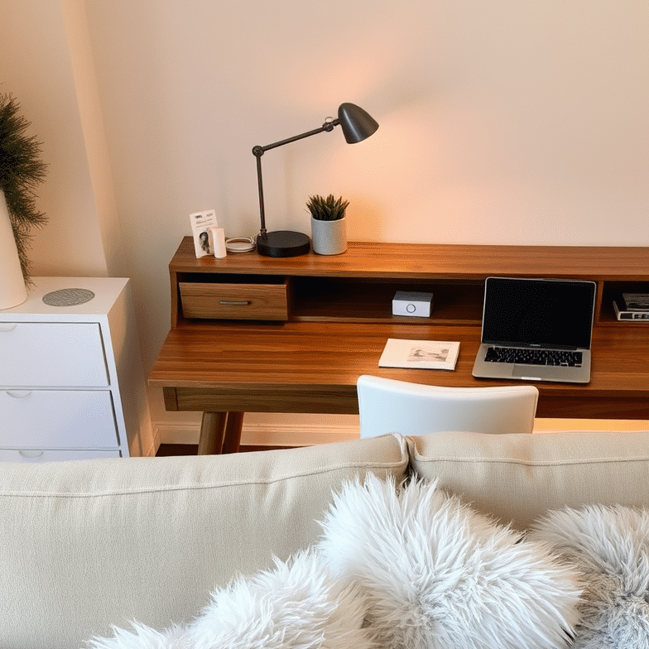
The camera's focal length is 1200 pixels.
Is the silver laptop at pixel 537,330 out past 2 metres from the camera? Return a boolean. true
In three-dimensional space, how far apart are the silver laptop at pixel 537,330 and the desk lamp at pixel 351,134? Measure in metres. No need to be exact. 0.7
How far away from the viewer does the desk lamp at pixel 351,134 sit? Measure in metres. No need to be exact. 2.9
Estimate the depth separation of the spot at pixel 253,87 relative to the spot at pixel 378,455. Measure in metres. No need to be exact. 0.9
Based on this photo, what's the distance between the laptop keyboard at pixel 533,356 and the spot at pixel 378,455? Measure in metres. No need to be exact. 0.9
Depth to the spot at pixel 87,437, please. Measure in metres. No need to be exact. 3.2
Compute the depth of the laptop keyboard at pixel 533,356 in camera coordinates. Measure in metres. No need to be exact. 3.0
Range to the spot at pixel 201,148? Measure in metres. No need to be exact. 3.2
